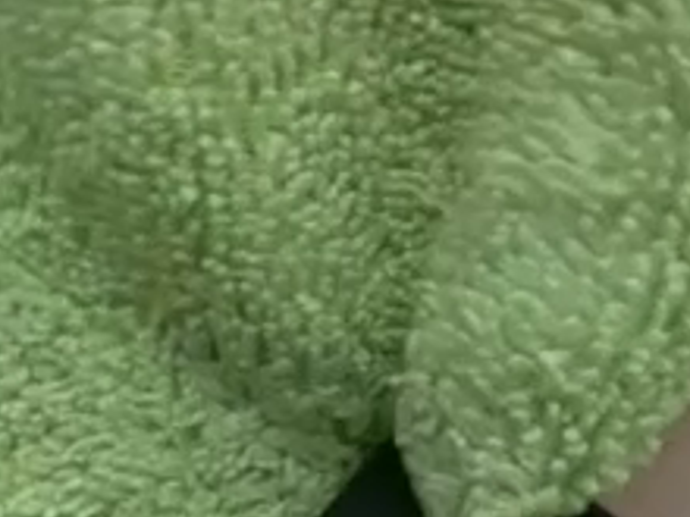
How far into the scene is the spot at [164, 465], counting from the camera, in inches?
4.1 in
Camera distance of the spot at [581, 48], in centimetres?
8.9 cm
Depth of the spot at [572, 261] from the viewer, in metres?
0.088 m
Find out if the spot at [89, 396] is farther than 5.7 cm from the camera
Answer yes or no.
yes
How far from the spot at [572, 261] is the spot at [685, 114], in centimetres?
1.6 cm
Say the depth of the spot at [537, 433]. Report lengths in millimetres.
85 mm
